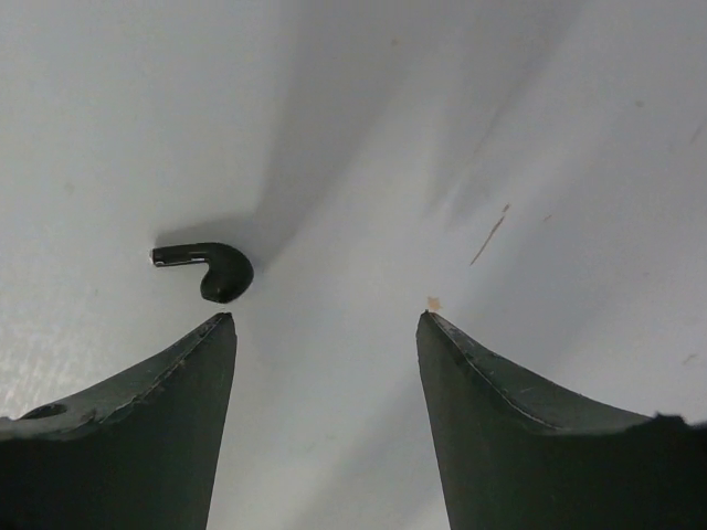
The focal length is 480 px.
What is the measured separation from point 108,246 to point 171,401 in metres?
0.08

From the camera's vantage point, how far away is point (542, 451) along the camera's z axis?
0.06 m

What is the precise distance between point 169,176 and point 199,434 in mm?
76

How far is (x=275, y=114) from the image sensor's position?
0.453ft

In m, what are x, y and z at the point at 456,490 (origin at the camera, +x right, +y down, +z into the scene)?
(0.023, 0.050, 0.105)

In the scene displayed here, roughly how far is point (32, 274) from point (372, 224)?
0.358 feet

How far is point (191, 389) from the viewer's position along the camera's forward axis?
9.7cm

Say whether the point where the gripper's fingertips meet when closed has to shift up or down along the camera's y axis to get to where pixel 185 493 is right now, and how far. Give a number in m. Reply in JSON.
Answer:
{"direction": "down", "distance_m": 0.028}

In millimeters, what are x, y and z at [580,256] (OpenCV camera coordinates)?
(89, -3, 191)

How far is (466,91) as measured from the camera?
14.9 cm

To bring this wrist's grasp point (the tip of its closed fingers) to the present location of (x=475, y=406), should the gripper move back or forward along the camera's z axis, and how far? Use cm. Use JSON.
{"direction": "back", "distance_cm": 5.8}

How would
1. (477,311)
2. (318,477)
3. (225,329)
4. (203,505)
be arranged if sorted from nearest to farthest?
1. (203,505)
2. (225,329)
3. (477,311)
4. (318,477)

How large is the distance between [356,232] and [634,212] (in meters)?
0.11

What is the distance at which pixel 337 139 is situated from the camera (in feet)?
0.48

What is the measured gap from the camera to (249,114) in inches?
5.36

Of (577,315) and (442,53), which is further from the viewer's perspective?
(577,315)

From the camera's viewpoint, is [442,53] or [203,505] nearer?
[203,505]

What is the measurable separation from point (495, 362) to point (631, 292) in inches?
5.42

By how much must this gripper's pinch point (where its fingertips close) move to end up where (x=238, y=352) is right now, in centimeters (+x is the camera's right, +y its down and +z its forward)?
(-3.4, 1.4, 2.3)

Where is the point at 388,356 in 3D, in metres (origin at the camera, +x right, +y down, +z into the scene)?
(0.014, 0.036, 0.191)

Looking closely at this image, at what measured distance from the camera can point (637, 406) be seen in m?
0.25

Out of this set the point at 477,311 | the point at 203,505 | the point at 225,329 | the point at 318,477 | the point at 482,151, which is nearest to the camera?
the point at 203,505

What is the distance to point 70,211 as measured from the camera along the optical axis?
5.33 inches

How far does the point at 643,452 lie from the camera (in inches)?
1.87

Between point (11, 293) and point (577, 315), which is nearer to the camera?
point (11, 293)

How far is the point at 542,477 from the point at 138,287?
0.430ft

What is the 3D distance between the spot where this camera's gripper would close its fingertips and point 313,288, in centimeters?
2.2
